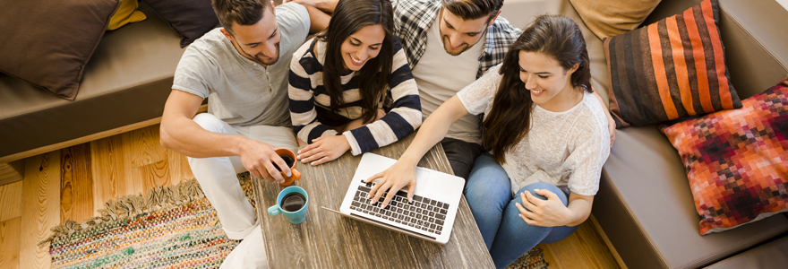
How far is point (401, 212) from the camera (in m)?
1.122
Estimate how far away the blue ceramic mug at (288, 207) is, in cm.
109.1
